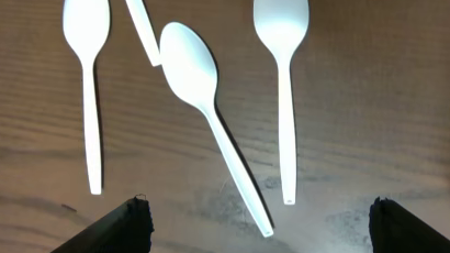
Which is nearer to the fingertips of the gripper, the utensil located at <281, 7> or the white plastic spoon located at <86, 4>? Return JSON.
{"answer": "utensil"}
